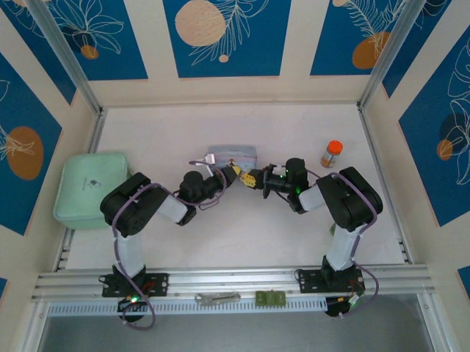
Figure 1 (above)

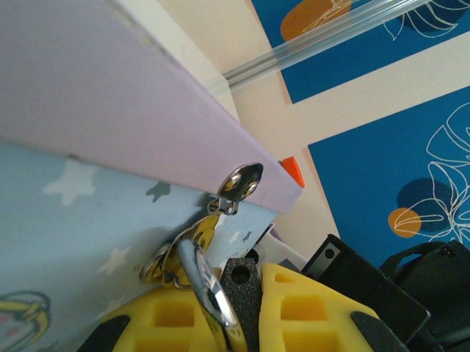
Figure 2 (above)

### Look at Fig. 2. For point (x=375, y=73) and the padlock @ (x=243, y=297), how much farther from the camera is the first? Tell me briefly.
I'd say 586 millimeters.

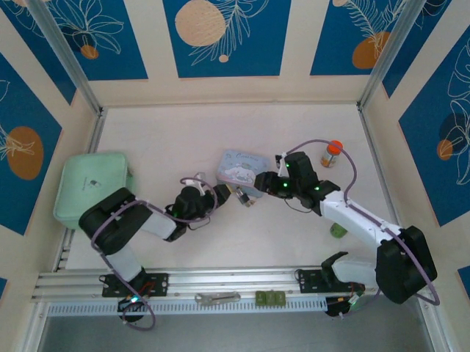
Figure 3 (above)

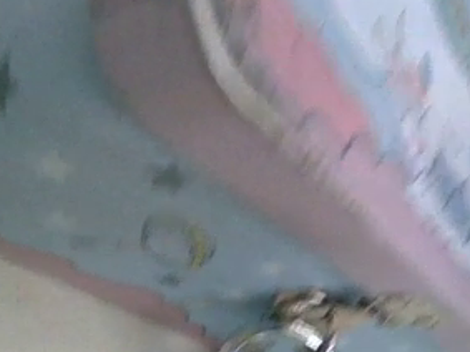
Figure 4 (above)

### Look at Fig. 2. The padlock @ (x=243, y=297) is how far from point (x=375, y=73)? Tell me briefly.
That's roughly 717 millimeters.

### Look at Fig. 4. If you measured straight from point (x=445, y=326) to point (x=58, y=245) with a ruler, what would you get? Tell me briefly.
approx 80 millimeters

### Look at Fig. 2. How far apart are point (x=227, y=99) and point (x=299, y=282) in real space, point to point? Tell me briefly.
The distance is about 605 millimeters.

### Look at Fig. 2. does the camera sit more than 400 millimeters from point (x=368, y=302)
no

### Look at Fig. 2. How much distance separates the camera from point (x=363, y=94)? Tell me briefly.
Looks like 660 millimeters.

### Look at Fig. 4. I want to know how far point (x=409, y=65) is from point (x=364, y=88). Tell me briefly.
Best guess: 27 millimeters.

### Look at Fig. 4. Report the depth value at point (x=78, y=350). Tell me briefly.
About 139 millimeters from the camera.

